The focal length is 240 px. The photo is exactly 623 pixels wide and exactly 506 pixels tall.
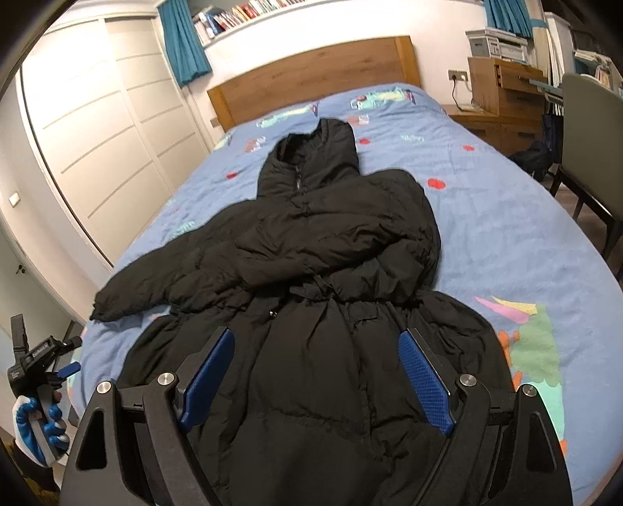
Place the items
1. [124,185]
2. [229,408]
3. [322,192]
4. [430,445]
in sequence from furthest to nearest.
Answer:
[124,185], [322,192], [229,408], [430,445]

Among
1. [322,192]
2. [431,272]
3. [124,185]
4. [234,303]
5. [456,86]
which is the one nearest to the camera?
[431,272]

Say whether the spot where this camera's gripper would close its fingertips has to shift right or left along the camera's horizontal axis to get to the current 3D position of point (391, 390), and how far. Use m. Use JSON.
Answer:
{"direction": "right", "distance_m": 0.070}

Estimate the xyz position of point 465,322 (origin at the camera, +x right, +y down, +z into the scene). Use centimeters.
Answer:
(15.4, 5.9, 20.9)

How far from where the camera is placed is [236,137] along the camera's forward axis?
1.25m

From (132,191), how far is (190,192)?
56.6 cm

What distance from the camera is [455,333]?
208mm

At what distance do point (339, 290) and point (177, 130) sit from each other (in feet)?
6.21

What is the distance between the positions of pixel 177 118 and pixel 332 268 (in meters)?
1.93

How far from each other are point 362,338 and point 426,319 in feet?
0.24

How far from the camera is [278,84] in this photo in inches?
53.48

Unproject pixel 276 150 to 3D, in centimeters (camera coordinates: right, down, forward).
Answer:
(-11.2, -32.6, 61.9)

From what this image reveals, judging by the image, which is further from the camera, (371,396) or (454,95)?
(454,95)

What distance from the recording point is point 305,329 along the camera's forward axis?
26.0 centimetres

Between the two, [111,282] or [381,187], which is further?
[111,282]

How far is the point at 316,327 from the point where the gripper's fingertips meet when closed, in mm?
135

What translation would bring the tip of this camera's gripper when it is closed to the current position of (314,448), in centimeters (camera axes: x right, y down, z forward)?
(-0.2, 12.5, 3.8)

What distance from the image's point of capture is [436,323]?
227 mm

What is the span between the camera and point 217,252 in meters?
0.45

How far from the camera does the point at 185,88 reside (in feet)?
4.55

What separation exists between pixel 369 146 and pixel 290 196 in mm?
384

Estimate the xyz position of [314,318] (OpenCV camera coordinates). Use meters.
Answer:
(-0.001, 0.061, 0.272)

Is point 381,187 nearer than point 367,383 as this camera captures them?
No

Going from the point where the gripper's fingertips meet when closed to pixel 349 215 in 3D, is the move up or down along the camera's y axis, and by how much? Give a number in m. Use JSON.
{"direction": "up", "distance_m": 0.107}

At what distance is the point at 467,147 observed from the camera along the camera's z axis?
58.0 cm

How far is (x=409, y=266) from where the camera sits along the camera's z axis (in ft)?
0.87

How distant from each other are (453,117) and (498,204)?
119.0 cm
